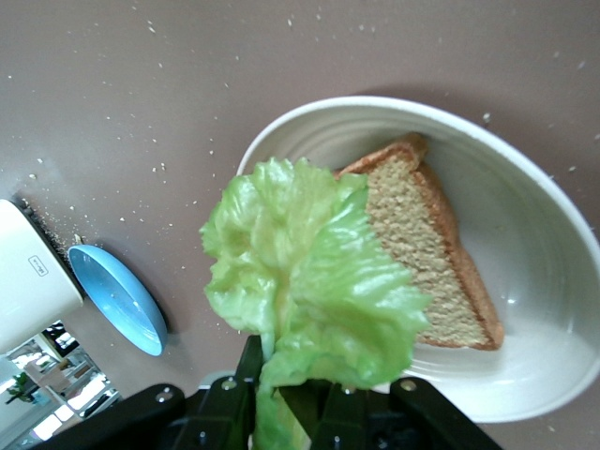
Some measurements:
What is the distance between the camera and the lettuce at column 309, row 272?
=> Seen from the camera, the lettuce at column 309, row 272 lies at a depth of 0.134 m.
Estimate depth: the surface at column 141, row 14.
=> The z-distance from the camera to the surface at column 141, row 14 is 0.224 m.
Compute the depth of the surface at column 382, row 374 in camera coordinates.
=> As far as I can tell, the surface at column 382, row 374 is 0.120 m from the camera.
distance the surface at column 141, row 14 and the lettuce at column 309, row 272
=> Straight-line distance, the surface at column 141, row 14 to the lettuce at column 309, row 272: 0.203 m.
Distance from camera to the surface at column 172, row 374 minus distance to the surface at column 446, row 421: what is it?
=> Subtracting the depth of the surface at column 446, row 421 from that of the surface at column 172, row 374 gives 0.554 m.
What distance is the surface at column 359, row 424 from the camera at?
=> The surface at column 359, row 424 is at a depth of 0.097 m.
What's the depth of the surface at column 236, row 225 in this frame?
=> The surface at column 236, row 225 is at a depth of 0.158 m.
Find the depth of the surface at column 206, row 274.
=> The camera depth at the surface at column 206, row 274 is 0.358 m.
